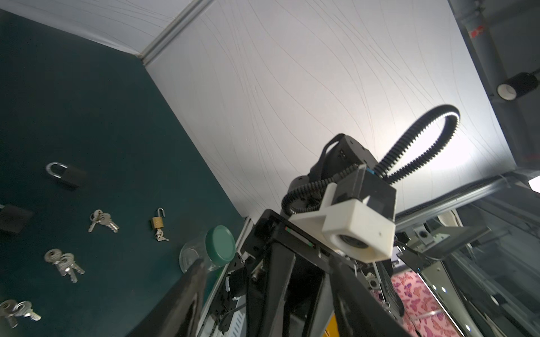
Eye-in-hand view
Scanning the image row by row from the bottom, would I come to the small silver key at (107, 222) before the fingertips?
no

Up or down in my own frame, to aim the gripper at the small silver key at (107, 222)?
down

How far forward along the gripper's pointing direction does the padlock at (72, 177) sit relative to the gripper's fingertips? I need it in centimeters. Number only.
22.9

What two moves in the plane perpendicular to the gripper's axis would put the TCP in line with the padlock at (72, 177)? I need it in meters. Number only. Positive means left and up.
0.340, -0.085

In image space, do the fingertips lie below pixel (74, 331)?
no

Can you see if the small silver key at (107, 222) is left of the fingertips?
yes

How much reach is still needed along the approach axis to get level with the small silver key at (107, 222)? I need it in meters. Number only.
0.211

